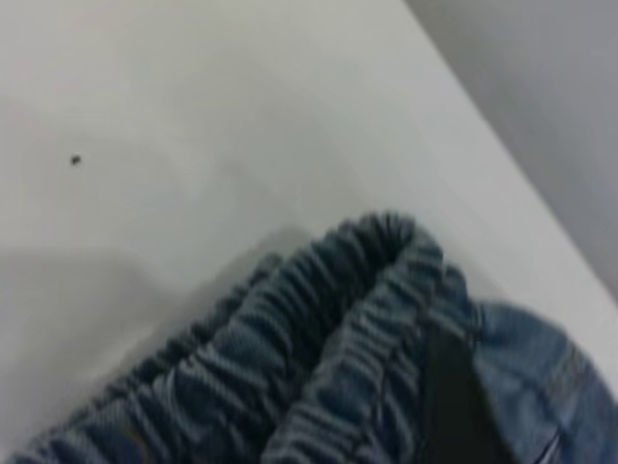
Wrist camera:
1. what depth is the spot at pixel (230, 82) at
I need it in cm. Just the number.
21
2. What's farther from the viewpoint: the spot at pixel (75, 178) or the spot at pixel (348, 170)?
spot at pixel (348, 170)
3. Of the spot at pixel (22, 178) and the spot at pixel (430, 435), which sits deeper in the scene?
spot at pixel (22, 178)
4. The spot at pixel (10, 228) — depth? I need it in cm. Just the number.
15
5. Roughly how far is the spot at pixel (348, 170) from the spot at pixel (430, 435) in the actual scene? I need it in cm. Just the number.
16
